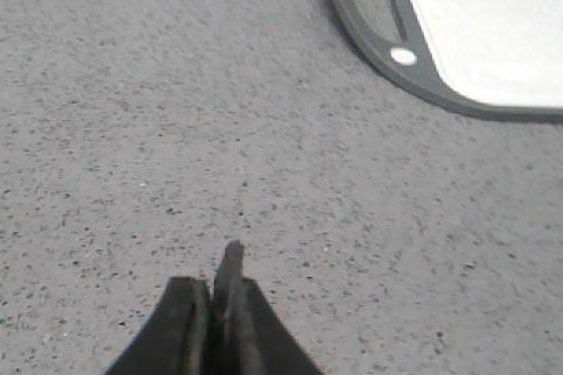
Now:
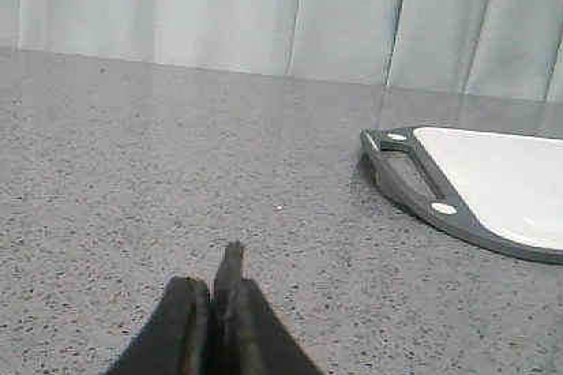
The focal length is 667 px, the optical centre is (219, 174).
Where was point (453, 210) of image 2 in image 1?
[413, 58]
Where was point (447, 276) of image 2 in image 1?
[398, 150]
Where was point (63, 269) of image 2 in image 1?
[9, 185]
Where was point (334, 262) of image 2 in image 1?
[286, 144]
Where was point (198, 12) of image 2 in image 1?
out of view
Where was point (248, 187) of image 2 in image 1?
[200, 40]
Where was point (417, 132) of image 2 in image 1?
out of view
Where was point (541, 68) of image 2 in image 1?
out of view
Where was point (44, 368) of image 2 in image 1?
out of view
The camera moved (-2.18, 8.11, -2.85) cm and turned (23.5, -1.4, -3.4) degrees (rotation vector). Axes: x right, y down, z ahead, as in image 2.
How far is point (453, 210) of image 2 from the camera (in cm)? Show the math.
Match in image 1: (413, 58)
Lens distortion: small
Without the rotation = (413, 58) rotated by (-23.5, 1.4, 3.4) degrees = (433, 349)
Parallax in y = 349 - 210 = 139 px
Pixels from centre = 349 - 174 = 175 px
Depth = (focal length · move down - pixels from centre · move ahead) / parallax = (667 · 8.11 - 175 · (-2.85)) / 139 = (5409.37 - (-498.75)) / 139 = 5908.12 / 139 = 42.5 cm
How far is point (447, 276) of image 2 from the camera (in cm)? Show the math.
Match in image 1: (398, 150)
Lens distortion: small
Without the rotation = (398, 150) rotated by (-23.5, 1.4, 3.4) degrees = (423, 449)
Parallax in y = 449 - 276 = 173 px
Pixels from centre = 449 - 174 = 275 px
Depth = (focal length · move down - pixels from centre · move ahead) / parallax = (667 · 8.11 - 275 · (-2.85)) / 173 = (5409.37 - (-783.75)) / 173 = 6193.12 / 173 = 35.8 cm
